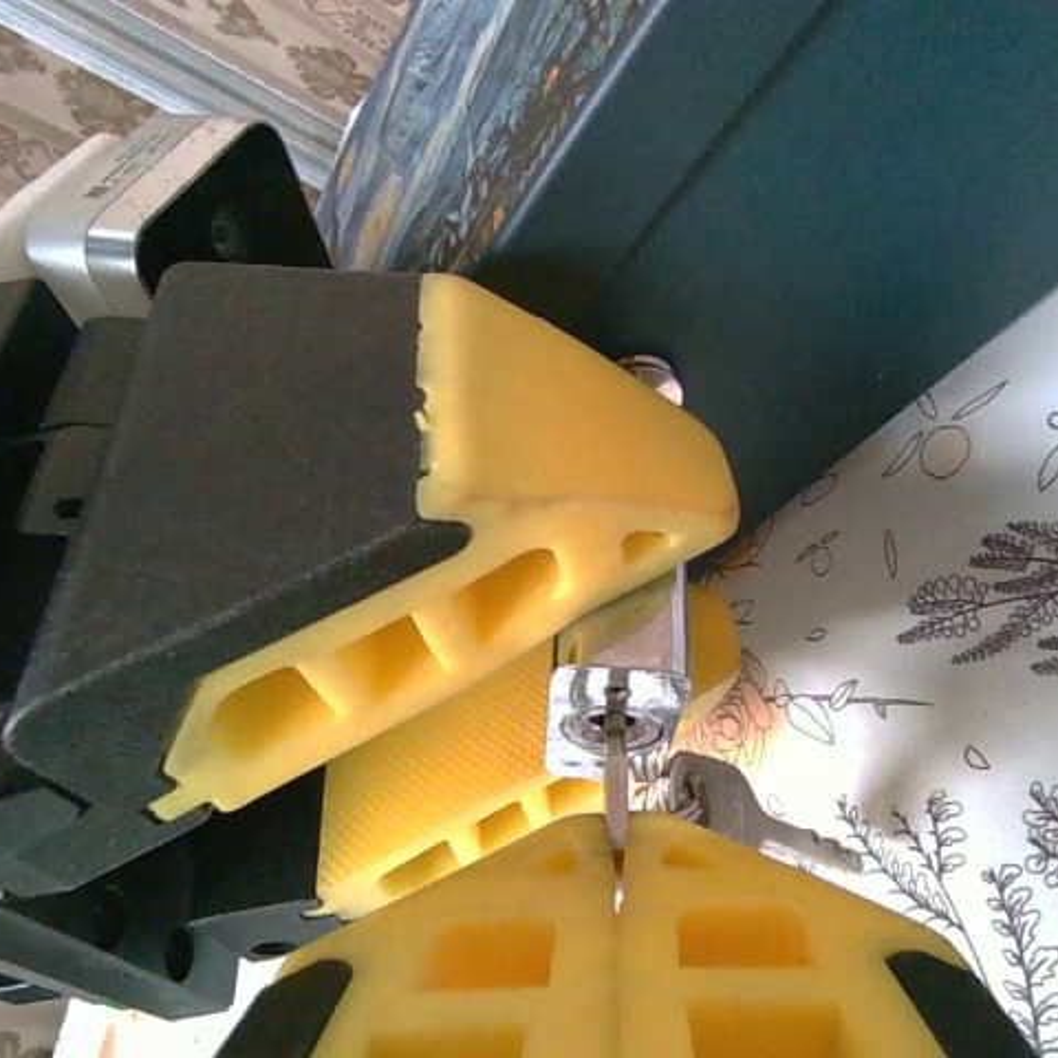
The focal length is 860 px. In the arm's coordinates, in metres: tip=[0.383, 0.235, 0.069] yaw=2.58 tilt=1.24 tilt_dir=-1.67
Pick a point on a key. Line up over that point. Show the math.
Key: at (616, 799)
Spot straight below the gripper: (616, 856)
Gap right in the picture ≈ 0.004 m
Gap up in the picture ≈ 0.005 m
Picture right, in the arm's axes = (cos(yaw), sin(yaw)) = (cos(2.58), sin(2.58)) = (-0.846, 0.533)
Picture up, in the arm's axes = (-sin(yaw), cos(yaw)) = (-0.533, -0.846)
Move = gap right × picture right + gap up × picture up = 0.004 × (-0.846, 0.533) + 0.005 × (-0.533, -0.846) = (-0.006, -0.002) m
New position = tip + move = (0.383, 0.235) + (-0.006, -0.002) = (0.377, 0.233) m
Distance to move = √((-0.006)² + (-0.002)²) = 0.006 m
Lined up to begin with (within 0.02 m)? 0.006 < 0.02, so yes
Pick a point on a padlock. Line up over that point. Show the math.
Padlock: at (618, 710)
Spot straight below the gripper: (616, 856)
Gap right in the picture ≈ 0.002 m
Gap up in the picture ≈ 0.015 m
Picture right, in the arm's axes = (cos(yaw), sin(yaw)) = (cos(2.58), sin(2.58)) = (-0.846, 0.533)
Picture up, in the arm's axes = (-sin(yaw), cos(yaw)) = (-0.533, -0.846)
Move = gap right × picture right + gap up × picture up = 0.002 × (-0.846, 0.533) + 0.015 × (-0.533, -0.846) = (-0.010, -0.012) m
New position = tip + move = (0.383, 0.235) + (-0.010, -0.012) = (0.373, 0.223) m
Distance to move = √((-0.010)² + (-0.012)²) = 0.016 m
Lined up to begin with (within 0.02 m)? 0.016 < 0.02, so yes
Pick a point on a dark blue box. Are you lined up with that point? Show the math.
Dark blue box: at (931, 199)
Spot straight below the gripper: (616, 856)
Gap right in the picture ≈ 0.048 m
Gap up in the picture ≈ 0.073 m
Picture right, in the arm's axes = (cos(yaw), sin(yaw)) = (cos(2.58), sin(2.58)) = (-0.846, 0.533)
Picture up, in the arm's axes = (-sin(yaw), cos(yaw)) = (-0.533, -0.846)
Move = gap right × picture right + gap up × picture up = 0.048 × (-0.846, 0.533) + 0.073 × (-0.533, -0.846) = (-0.080, -0.036) m
New position = tip + move = (0.383, 0.235) + (-0.080, -0.036) = (0.303, 0.199) m
Distance to move = √((-0.080)² + (-0.036)²) = 0.088 m
Lined up (within 0.02 m)? 0.088 ≥ 0.02, so no
